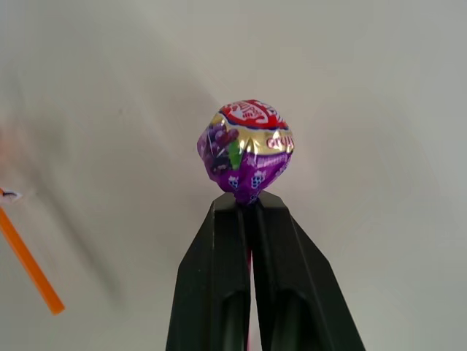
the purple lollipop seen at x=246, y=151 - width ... 2.8 centimetres.
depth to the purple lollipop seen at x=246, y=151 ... 7.7 centimetres.
